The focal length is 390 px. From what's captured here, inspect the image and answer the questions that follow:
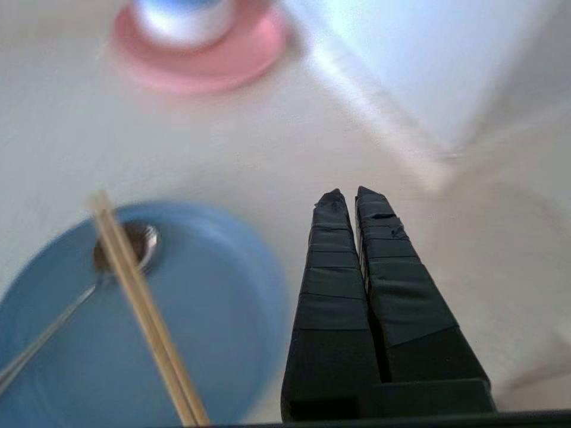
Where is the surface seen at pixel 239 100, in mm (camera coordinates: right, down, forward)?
(-53, -133, 464)

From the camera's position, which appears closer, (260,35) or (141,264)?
(141,264)

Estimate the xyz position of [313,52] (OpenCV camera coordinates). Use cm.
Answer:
(3.6, -20.5, 49.3)

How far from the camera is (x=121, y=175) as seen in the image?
39.2cm

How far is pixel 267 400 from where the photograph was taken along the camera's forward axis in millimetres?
287

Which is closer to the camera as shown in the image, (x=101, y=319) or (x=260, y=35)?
(x=101, y=319)

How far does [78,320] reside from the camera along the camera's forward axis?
31.5 centimetres

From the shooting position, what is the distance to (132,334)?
309 mm

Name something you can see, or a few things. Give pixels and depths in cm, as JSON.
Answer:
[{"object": "blue-and-white bowl", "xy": [184, 18], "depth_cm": 46.5}]

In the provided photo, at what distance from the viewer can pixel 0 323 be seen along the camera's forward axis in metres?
0.299

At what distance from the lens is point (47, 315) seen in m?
0.313

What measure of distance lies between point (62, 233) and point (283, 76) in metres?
0.305

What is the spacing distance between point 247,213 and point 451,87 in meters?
0.217

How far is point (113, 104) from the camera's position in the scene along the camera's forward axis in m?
0.446

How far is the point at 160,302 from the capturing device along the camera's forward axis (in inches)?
12.70

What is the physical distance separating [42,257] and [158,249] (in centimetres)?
8.7

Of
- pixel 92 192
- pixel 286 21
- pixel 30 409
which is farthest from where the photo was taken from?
pixel 286 21

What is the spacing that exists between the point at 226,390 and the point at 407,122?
0.300 metres
